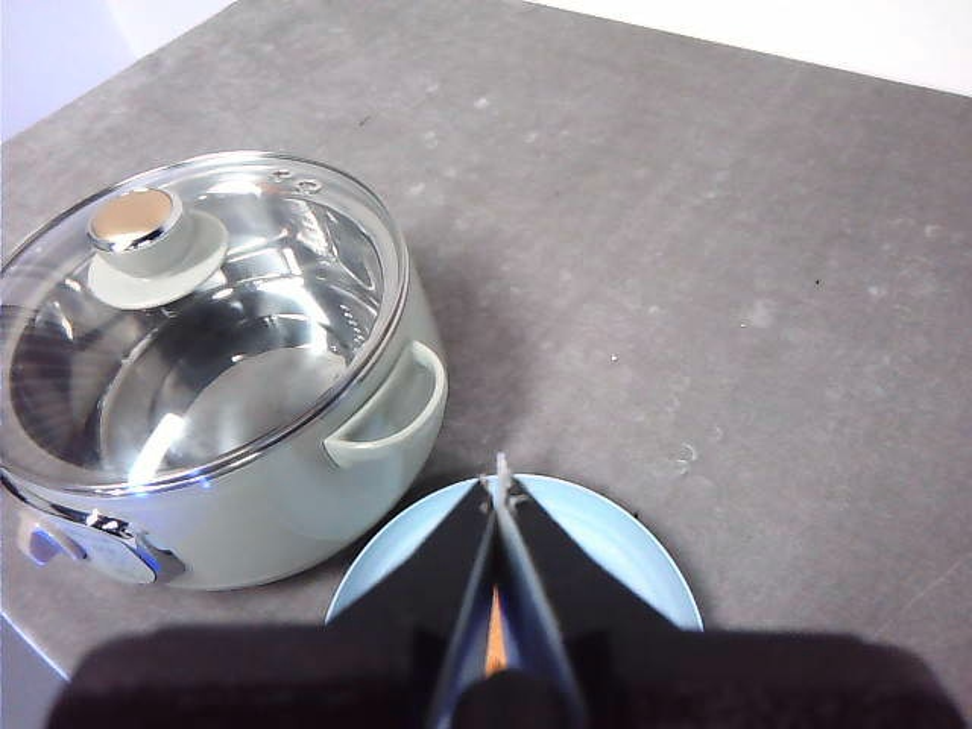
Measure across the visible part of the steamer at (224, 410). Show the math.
Physical size ≈ 25.4 cm
Endpoints: (224, 152), (224, 588)
Size in the image = 588 - 152 = 436 px
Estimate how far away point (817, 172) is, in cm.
58.3
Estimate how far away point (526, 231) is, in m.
0.576
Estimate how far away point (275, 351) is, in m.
0.493
